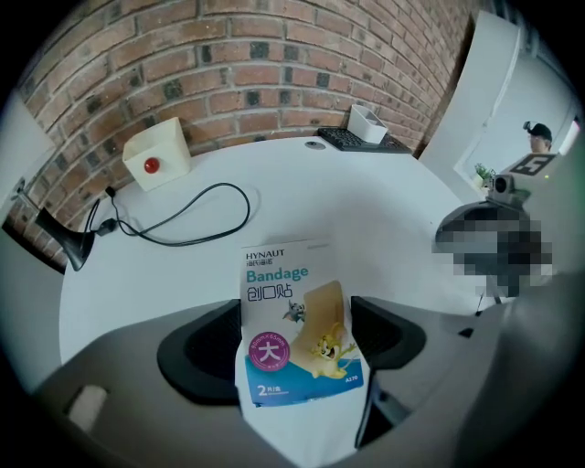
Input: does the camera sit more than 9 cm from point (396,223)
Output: yep
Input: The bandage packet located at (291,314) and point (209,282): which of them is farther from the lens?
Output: point (209,282)
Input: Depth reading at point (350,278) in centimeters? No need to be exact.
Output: approximately 15 cm
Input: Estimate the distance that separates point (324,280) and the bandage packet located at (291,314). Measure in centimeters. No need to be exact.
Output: approximately 4 cm
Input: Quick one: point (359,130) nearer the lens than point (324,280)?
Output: nope
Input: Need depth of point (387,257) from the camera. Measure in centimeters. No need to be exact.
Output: approximately 18 cm
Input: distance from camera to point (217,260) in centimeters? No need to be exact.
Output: approximately 15 cm
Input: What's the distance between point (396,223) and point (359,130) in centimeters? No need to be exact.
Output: approximately 36 cm
